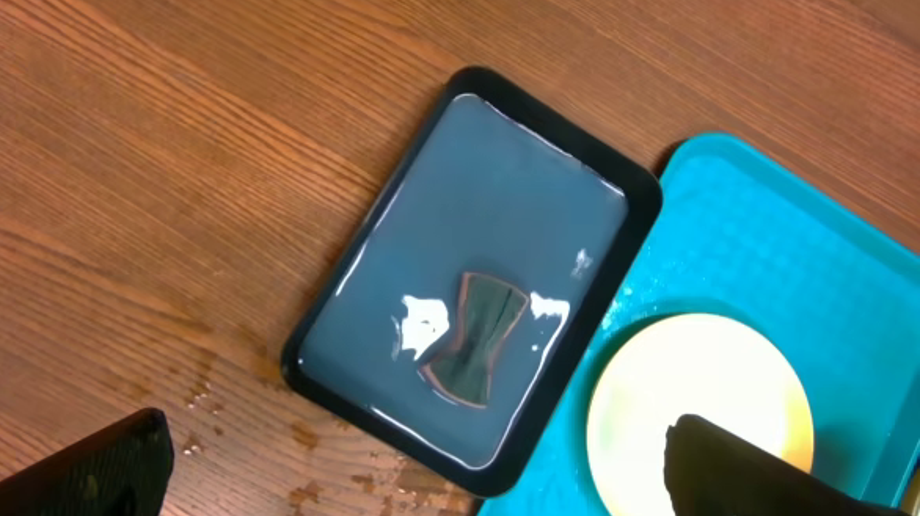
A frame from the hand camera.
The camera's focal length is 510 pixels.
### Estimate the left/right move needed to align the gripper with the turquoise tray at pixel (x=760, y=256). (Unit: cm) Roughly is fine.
29 cm right

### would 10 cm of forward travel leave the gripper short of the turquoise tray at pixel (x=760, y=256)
yes

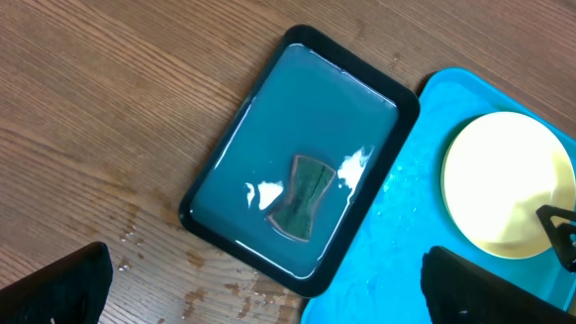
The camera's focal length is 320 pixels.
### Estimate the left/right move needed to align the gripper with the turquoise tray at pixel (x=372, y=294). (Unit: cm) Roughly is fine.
13 cm right

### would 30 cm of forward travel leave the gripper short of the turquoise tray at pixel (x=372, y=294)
no

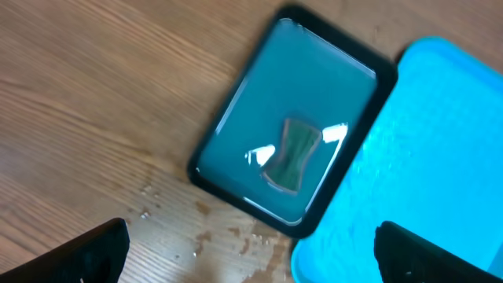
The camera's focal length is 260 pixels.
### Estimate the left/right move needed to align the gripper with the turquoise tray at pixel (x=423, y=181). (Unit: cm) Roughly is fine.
26 cm right

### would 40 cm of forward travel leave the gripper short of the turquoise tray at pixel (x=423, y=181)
no

